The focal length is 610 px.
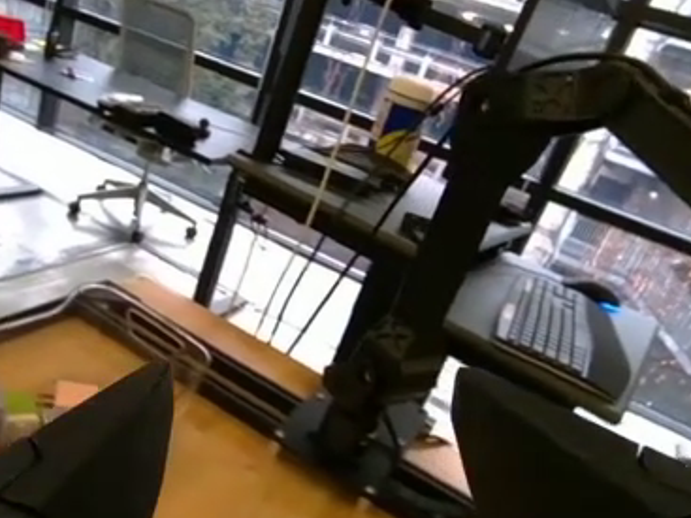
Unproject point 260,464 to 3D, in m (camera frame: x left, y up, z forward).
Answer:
(0.088, -0.211, 0.613)

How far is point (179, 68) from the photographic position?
2743 mm

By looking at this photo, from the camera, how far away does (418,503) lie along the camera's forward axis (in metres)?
0.61

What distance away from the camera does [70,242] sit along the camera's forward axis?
272.8 centimetres

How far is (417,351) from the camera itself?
0.59 m

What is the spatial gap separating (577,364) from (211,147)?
138.7 centimetres

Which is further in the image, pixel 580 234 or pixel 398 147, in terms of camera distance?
pixel 580 234

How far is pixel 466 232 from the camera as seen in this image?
0.56 meters

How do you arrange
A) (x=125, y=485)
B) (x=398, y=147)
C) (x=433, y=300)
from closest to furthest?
(x=125, y=485) < (x=433, y=300) < (x=398, y=147)

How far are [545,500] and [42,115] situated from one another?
4316 mm

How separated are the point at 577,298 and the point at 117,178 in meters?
2.97

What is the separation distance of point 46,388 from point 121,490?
1.924 feet

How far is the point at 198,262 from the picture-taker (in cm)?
304.4

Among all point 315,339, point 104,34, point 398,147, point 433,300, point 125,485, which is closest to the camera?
point 125,485

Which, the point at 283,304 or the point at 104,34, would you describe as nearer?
the point at 283,304

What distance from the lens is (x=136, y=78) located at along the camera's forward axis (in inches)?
107.86

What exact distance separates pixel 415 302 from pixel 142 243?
2.65m

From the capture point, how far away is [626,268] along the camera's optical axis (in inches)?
129.16

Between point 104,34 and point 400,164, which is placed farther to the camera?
point 104,34

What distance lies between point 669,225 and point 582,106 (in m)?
3.01

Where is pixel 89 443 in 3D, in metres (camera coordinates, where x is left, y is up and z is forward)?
(0.030, -0.022, 0.068)

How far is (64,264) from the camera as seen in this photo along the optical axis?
252.4cm

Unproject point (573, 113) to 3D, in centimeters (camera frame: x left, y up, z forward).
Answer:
(-16.2, 10.5, 47.6)
